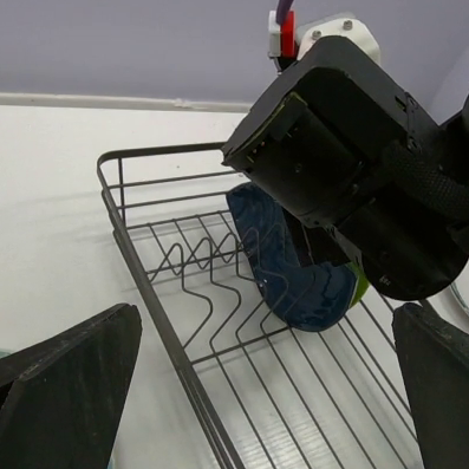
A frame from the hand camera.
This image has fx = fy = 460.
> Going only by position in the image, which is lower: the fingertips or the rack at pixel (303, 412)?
the rack at pixel (303, 412)
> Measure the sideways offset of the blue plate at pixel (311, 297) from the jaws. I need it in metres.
right 0.033 m
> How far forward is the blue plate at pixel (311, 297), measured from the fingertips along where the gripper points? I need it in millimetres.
~177 mm
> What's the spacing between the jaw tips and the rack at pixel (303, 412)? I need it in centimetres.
~32.7 cm
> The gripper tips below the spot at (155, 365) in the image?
no
